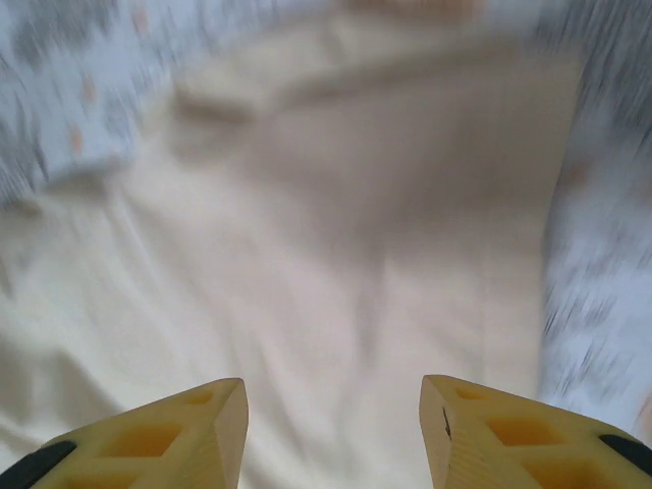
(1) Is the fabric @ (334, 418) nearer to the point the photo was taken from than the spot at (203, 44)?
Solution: yes
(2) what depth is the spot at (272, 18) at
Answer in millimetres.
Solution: 214 millimetres
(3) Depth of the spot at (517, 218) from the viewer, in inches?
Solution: 6.6 inches
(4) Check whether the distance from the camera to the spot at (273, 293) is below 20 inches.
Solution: yes
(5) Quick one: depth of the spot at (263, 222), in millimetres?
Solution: 215 millimetres
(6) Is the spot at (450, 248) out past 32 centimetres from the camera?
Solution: no
